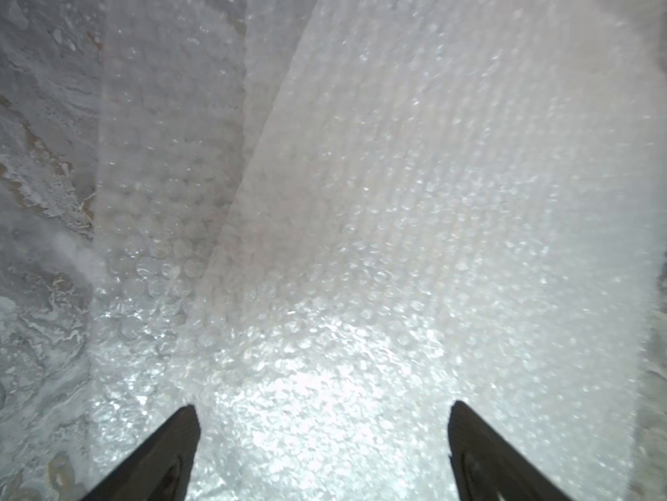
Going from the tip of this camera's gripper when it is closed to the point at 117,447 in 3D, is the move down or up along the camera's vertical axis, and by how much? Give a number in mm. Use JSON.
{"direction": "down", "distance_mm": 41}

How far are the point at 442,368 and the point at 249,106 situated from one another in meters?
0.187

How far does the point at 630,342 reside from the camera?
0.232 metres

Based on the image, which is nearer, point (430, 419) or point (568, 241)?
point (430, 419)

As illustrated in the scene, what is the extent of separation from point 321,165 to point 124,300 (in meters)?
0.119

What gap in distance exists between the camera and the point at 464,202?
18.1cm

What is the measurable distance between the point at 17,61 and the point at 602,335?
38.5 cm

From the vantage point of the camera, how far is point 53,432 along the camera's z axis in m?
0.127

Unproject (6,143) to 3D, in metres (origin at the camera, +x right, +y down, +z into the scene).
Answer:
(-0.143, -0.044, 0.117)

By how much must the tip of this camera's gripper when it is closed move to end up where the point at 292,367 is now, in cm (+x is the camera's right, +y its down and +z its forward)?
(-2.0, 1.0, 6.3)

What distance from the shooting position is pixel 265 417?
0.155 metres

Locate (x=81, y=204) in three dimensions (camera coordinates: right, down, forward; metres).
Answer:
(-0.117, -0.020, 0.126)

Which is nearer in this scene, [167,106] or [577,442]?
[167,106]

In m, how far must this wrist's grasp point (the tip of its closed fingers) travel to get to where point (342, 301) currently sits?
0.074

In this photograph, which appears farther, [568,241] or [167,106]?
[568,241]

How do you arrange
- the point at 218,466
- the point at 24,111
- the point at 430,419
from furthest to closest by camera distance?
the point at 430,419
the point at 218,466
the point at 24,111

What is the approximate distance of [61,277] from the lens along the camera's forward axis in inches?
4.92

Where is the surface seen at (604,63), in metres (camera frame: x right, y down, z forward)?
(0.189, -0.122, 0.207)

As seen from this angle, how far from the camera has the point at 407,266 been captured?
0.173m

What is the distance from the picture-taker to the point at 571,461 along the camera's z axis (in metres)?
0.223

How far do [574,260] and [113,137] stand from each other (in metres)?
0.294

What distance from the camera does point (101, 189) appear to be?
12.8 centimetres

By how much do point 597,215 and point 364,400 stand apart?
21.0 centimetres

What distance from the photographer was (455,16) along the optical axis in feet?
0.567

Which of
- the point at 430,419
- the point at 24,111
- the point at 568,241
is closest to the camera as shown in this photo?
the point at 24,111

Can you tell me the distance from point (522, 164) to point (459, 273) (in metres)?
0.081

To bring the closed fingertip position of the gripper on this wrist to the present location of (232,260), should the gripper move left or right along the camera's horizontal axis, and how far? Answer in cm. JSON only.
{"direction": "left", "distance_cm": 5.0}
